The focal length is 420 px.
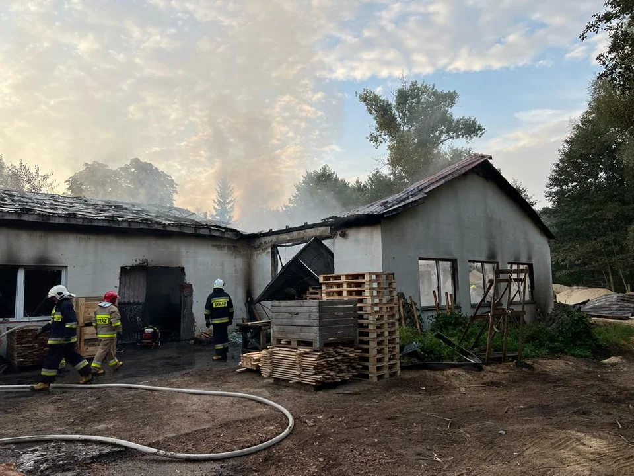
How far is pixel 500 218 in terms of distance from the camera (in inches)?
585

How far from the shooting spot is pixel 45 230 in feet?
35.0

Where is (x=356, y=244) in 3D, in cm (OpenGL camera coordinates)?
(106, -17, -1127)

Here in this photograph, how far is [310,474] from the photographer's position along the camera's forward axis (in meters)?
3.82

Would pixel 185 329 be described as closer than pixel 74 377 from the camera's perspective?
No

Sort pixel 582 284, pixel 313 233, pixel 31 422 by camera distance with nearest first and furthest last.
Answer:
pixel 31 422 → pixel 313 233 → pixel 582 284

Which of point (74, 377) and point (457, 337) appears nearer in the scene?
point (74, 377)

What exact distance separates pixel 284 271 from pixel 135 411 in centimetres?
568

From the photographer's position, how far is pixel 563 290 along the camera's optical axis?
81.7ft

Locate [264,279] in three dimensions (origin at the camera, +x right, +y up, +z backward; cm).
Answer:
(-177, -140, -1433)

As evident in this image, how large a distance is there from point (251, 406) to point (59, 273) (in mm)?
7881

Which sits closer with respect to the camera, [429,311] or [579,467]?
[579,467]

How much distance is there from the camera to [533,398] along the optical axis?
642 centimetres

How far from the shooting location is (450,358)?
8758mm

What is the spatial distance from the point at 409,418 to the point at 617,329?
10.4m

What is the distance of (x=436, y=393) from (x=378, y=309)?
5.60 feet

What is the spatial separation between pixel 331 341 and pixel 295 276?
13.5 feet

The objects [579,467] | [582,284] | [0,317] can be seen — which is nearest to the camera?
[579,467]

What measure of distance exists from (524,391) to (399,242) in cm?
516

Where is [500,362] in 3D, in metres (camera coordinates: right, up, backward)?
(3.93, -2.67, -9.09)

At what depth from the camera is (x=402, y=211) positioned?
11414mm

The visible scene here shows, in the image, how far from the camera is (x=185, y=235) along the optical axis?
13164 mm

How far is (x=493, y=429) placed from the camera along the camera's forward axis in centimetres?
497
